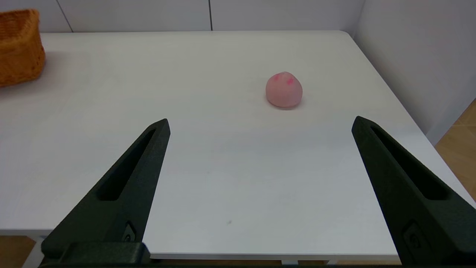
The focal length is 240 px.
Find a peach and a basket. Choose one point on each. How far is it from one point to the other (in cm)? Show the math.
Peach: pixel (283, 89), depth ≈ 38.0 cm
Basket: pixel (18, 45), depth ≈ 41.6 cm
Difference across the image ≈ 46.2 cm
Depth difference = 41.6 - 38.0 = 3.6 cm
Straight-line distance = √(difference across the image² + depth difference²) = √(46.2² + 3.6²) = 46.3 cm
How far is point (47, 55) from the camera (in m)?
0.56
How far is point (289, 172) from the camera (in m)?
0.30
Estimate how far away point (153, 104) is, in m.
0.41
